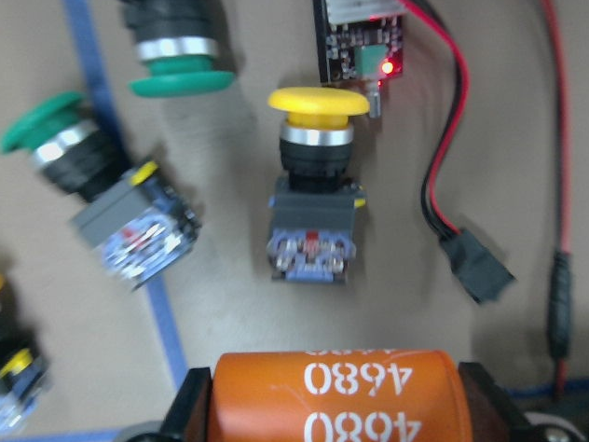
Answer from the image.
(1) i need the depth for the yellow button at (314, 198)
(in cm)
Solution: Approx. 17.0 cm
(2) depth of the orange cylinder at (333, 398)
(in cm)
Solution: Approx. 12.5 cm
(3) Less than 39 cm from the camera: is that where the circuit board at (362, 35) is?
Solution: Yep
